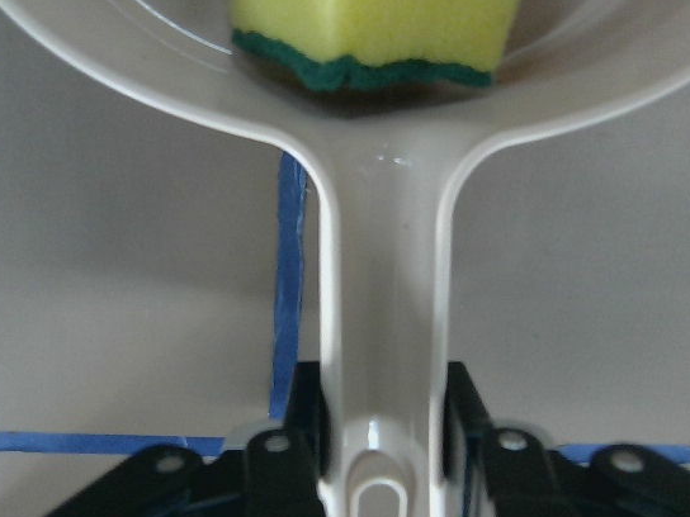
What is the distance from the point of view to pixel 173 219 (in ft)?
0.668

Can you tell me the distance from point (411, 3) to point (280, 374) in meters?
0.139

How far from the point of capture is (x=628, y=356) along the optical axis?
0.776 feet

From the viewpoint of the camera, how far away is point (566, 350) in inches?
9.24

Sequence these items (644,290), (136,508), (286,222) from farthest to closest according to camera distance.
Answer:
(644,290)
(286,222)
(136,508)

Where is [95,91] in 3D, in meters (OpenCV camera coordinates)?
(-0.081, -0.054, 0.190)

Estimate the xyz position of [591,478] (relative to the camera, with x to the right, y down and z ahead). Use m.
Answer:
(0.044, 0.039, 0.104)

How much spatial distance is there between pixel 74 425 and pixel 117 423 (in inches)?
0.62

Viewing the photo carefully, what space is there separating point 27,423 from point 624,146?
0.793 feet

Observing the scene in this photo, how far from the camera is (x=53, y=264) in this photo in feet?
0.665

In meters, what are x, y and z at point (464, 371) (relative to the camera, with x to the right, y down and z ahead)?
(0.029, 0.028, 0.143)

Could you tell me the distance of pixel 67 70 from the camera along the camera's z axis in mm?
188

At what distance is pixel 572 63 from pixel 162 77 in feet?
0.344

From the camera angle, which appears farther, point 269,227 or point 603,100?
point 269,227

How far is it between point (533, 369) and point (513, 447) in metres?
0.136

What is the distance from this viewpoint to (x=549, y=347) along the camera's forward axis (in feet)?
0.768

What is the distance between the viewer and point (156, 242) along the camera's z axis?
205mm

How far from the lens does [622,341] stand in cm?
23.4

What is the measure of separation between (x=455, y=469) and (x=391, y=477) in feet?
0.064

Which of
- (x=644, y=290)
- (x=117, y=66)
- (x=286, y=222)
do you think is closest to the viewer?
(x=117, y=66)

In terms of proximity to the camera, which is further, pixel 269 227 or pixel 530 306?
pixel 530 306

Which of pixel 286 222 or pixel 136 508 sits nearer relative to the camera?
pixel 136 508

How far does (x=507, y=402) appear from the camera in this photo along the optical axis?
237mm
